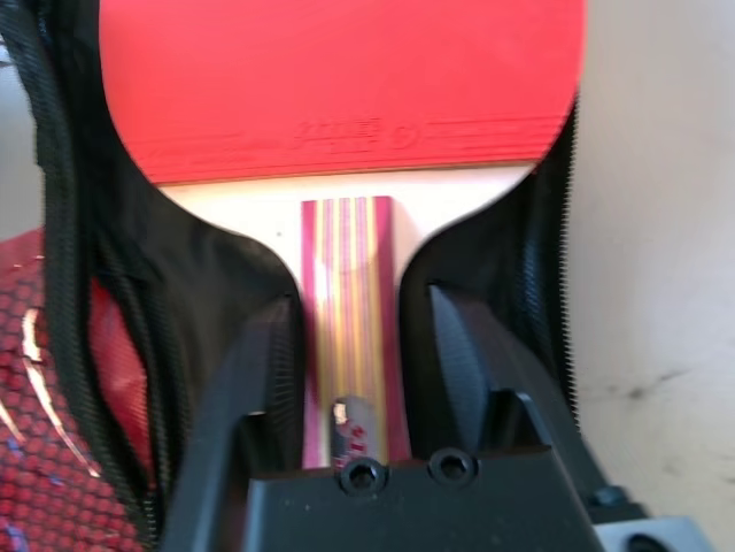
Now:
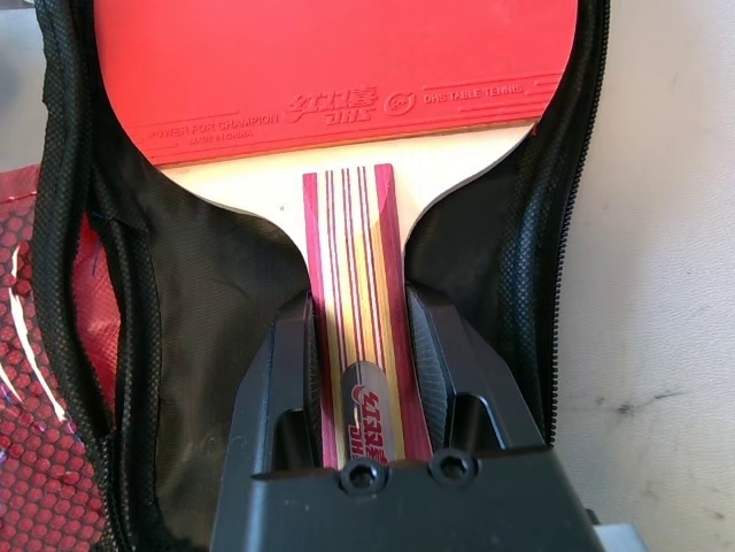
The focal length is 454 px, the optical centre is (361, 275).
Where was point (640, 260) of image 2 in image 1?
[630, 254]
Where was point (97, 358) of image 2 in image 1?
[124, 416]
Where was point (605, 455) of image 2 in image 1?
[625, 439]
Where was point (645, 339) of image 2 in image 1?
[645, 327]
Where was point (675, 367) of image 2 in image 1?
[675, 348]
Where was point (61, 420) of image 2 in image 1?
[96, 484]
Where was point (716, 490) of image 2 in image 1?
[726, 456]
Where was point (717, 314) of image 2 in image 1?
[704, 295]
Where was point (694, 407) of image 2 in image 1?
[696, 383]
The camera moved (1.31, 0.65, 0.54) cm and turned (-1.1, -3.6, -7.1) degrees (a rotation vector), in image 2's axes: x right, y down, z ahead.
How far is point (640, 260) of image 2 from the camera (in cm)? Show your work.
Same point in image 1: (630, 254)
Lens distortion: small
With the camera's turn undone = (630, 254) rotated by (1.1, 3.6, 7.1) degrees = (671, 281)
Shift in x = 671 − 640 = 31 px
Pixels from centre = 671 − 361 = 310 px
Depth = (focal length × move right − pixels from centre × move ahead) / shift = (454 × 1.31 − 310 × 0.54) / 31 = (594.74 − 167.4) / 31 = 427.34 / 31 = 13.8 cm
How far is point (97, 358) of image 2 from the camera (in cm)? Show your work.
Same point in image 1: (124, 416)
Lens distortion: small
With the camera's turn undone = (124, 416) rotated by (1.1, 3.6, 7.1) degrees = (146, 375)
Shift in x = 146 − 97 = 49 px
Pixels from centre = 146 − 361 = -215 px
Depth = (focal length × move right − pixels from centre × move ahead) / shift = (454 × 1.31 − (-215) × 0.54) / 49 = (594.74 − (-116.1)) / 49 = 710.84 / 49 = 14.5 cm
